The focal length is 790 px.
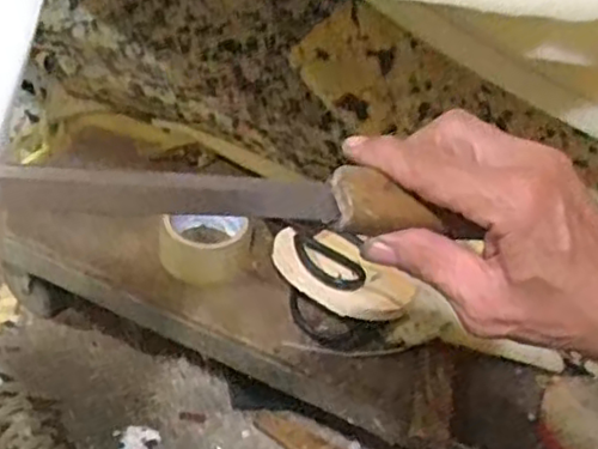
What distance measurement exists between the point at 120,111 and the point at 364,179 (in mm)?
700

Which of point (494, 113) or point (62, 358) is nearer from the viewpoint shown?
point (494, 113)

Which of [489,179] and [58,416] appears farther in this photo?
[58,416]

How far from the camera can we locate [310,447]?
880 millimetres

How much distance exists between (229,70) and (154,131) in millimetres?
176

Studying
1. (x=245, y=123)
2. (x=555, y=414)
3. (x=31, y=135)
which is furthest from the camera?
(x=31, y=135)

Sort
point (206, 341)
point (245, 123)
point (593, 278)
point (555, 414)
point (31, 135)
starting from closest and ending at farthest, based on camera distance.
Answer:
point (593, 278) → point (555, 414) → point (206, 341) → point (245, 123) → point (31, 135)

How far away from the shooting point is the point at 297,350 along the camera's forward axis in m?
0.762

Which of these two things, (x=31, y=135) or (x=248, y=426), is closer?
(x=248, y=426)

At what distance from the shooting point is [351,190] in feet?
1.131

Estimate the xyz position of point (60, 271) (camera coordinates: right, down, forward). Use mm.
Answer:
(-258, 51, 844)

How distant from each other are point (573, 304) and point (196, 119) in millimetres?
660

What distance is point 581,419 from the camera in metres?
0.709

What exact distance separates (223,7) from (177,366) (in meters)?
0.426

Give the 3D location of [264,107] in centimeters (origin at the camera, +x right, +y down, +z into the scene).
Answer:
(-3.7, -12.7, 86.0)

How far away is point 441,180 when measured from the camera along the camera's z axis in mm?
340

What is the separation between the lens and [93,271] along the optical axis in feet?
2.702

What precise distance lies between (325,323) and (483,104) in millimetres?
267

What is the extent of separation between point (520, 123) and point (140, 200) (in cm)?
55.6

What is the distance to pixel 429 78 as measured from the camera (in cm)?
77.7

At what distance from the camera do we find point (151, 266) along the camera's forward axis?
2.707ft

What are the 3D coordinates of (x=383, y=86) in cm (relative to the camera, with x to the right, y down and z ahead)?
(8.1, -13.2, 76.5)

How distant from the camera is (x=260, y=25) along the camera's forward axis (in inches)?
35.00
